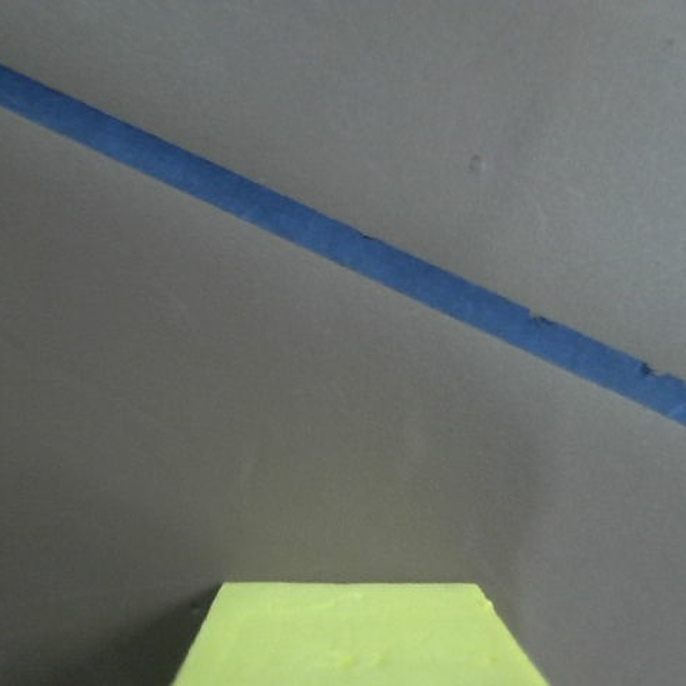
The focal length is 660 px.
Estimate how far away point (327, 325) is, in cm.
16.5
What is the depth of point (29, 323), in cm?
16.6
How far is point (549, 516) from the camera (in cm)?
16.3
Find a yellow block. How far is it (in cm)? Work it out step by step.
Pixel: (267, 635)
Opposite edges: (197, 634), (510, 634)
Size in the image = 510 - 197 = 313 px
True size ≈ 6.1 cm
Distance from the camera = focal length · true size / size in the image = 660 · 6.1 / 313 = 12.9 cm
